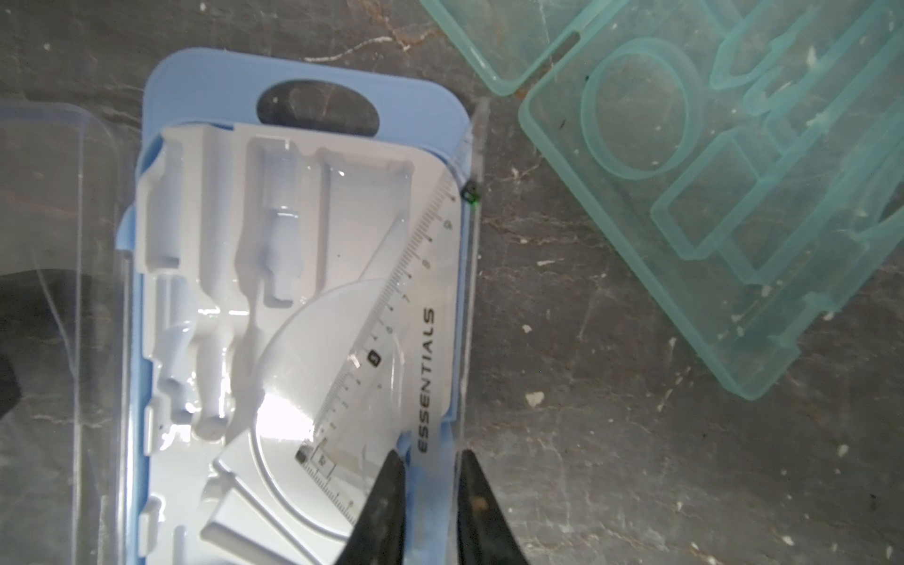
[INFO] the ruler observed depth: 4 inches
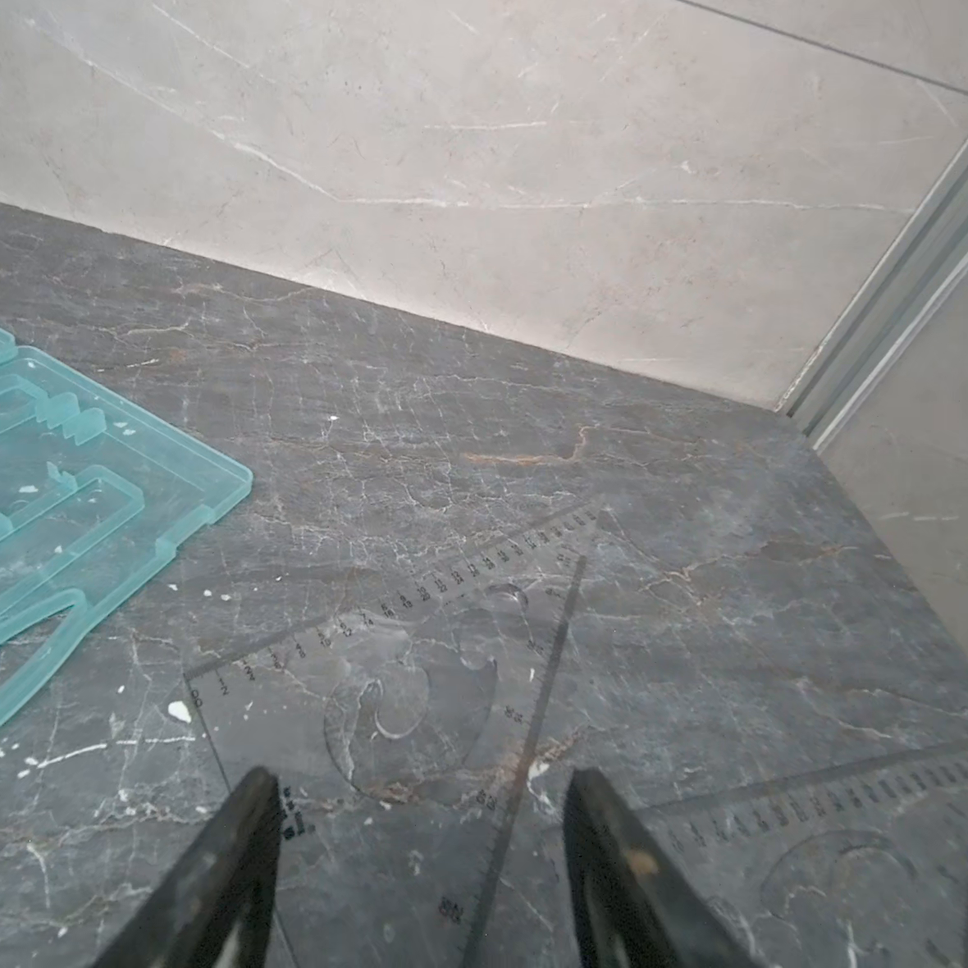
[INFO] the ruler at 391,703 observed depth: 8 inches
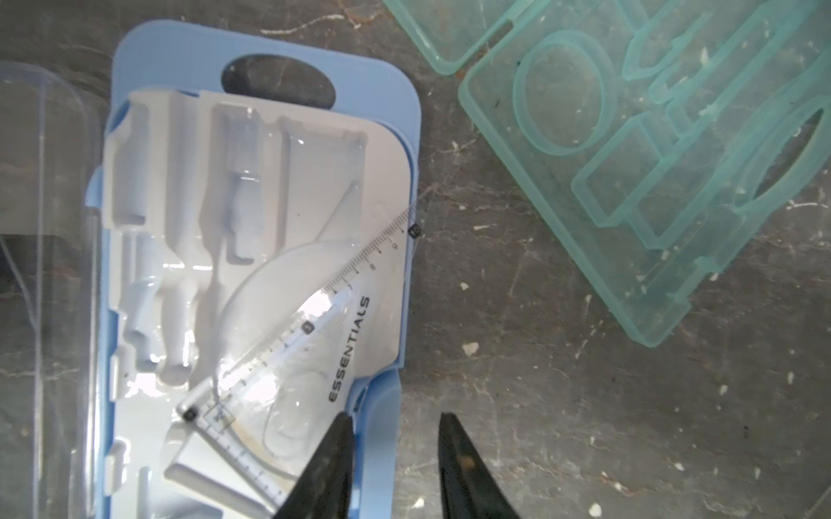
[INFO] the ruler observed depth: 4 inches
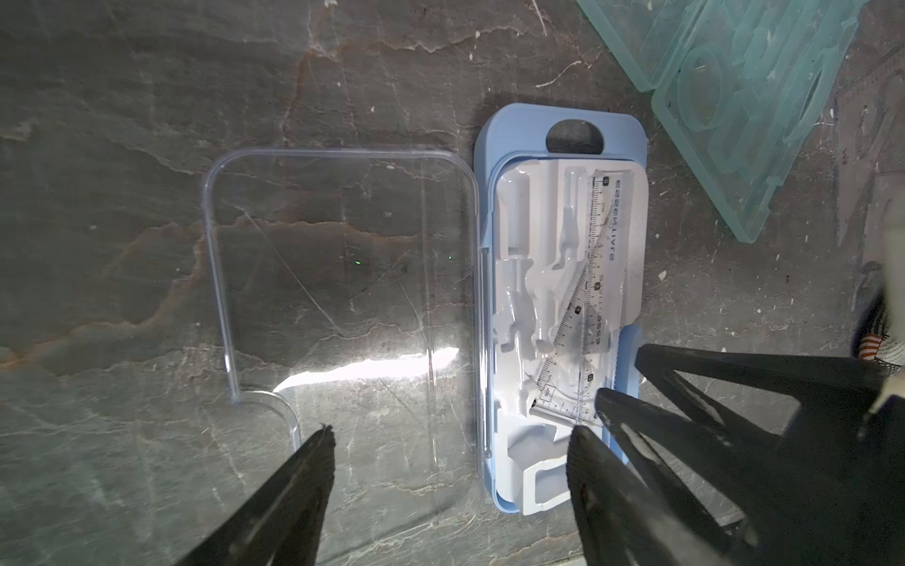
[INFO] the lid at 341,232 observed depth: 5 inches
